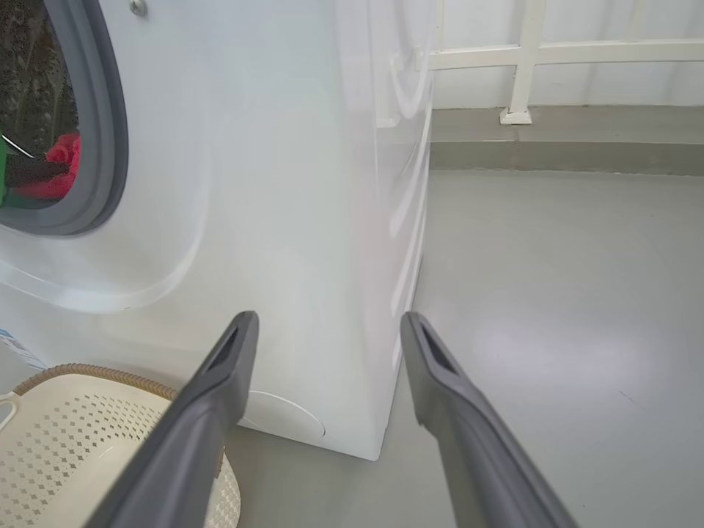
The camera is separated from the surface at 636,44 by 747 mm.
Seen from the camera, of the white railing at 523,59 and the basket at 70,369 the further one is the white railing.
From the viewpoint of this photo, the washing machine at 259,182 is 175 mm away.
In terms of distance to the camera, between the surface at 54,369 and the red clothes at 61,158 the larger belongs to the surface at 54,369.
Of the surface at 382,87 and the surface at 141,430, the lower depth value goes to the surface at 382,87.
Comparing the surface at 121,430 and the surface at 696,58, the smaller distance from the camera belongs to the surface at 121,430.
The vector from the basket at 70,369 to the washing machine at 259,182 has a length of 374 mm.
The range from the camera to the surface at 619,354 is 491 mm.
